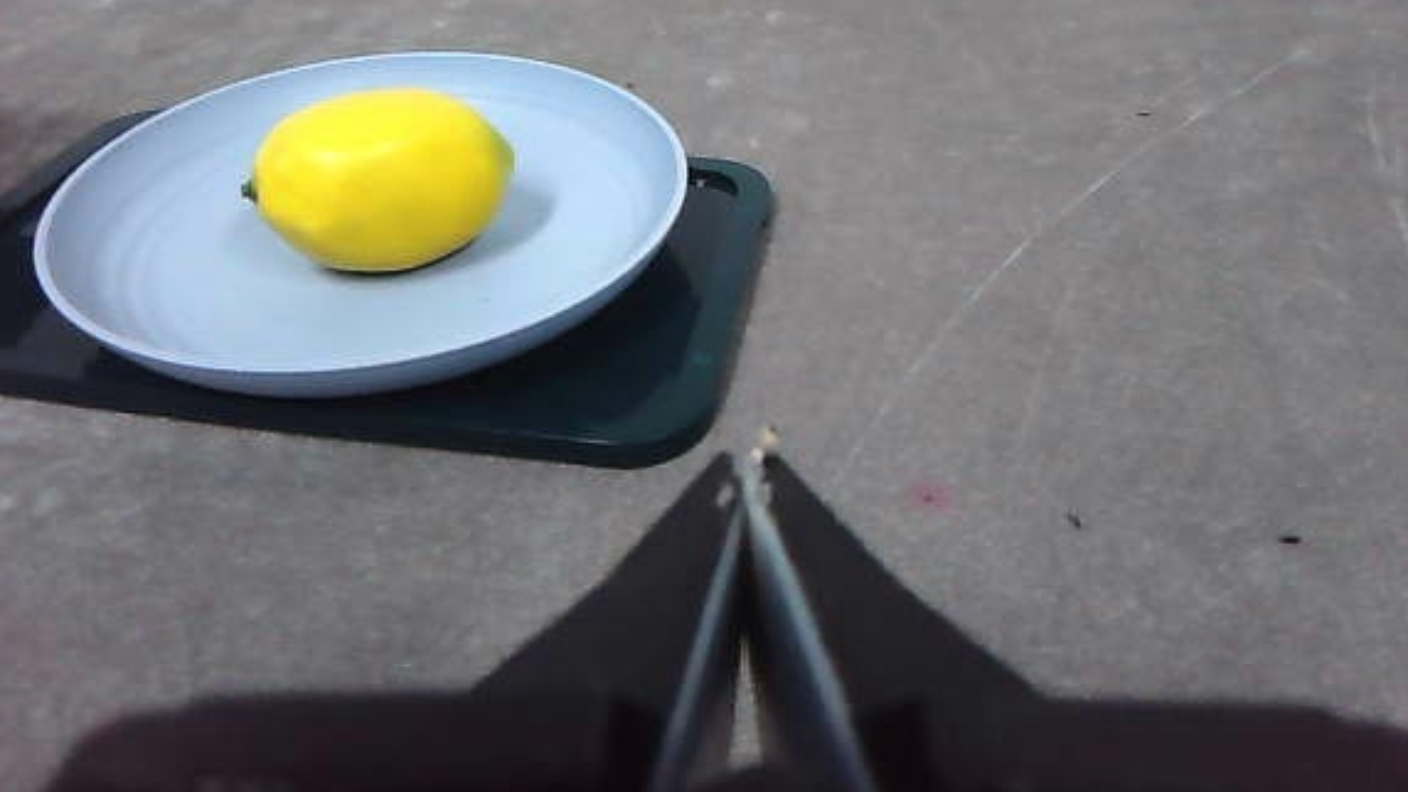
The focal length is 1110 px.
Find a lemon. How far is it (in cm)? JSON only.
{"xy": [385, 180], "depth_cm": 32.5}
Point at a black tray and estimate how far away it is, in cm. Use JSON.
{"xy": [656, 372], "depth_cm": 32.3}
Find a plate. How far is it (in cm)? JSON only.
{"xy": [606, 185], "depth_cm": 39.3}
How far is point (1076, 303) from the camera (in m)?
0.363
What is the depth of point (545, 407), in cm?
30.9
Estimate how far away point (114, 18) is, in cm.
56.3
